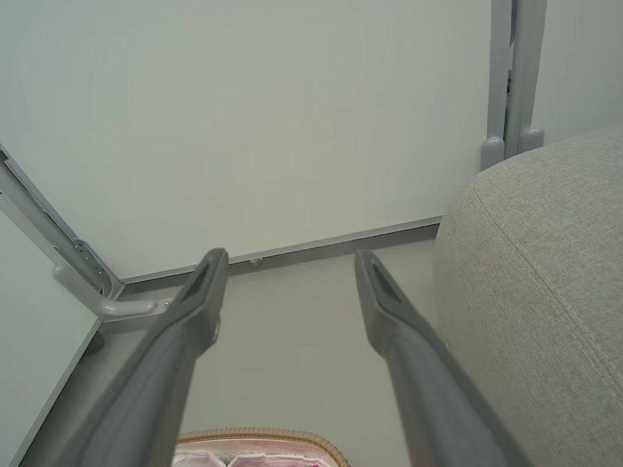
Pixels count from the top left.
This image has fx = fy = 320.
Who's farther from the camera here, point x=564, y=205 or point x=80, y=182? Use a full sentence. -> In terms of distance to the camera, between point x=564, y=205 and point x=80, y=182 the larger belongs to point x=80, y=182.
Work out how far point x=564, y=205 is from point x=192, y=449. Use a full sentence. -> The segment joining point x=564, y=205 and point x=192, y=449 has a length of 49.4 centimetres.
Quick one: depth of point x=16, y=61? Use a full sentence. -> The image puts point x=16, y=61 at a depth of 49.7 centimetres.
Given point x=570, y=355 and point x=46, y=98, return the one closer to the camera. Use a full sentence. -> Of point x=570, y=355 and point x=46, y=98, the lower depth value goes to point x=570, y=355.
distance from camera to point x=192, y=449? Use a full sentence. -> The camera sees point x=192, y=449 at a depth of 40.1 centimetres.
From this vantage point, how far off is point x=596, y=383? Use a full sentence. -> The distance between the camera and point x=596, y=383 comes out to 20.1 centimetres.
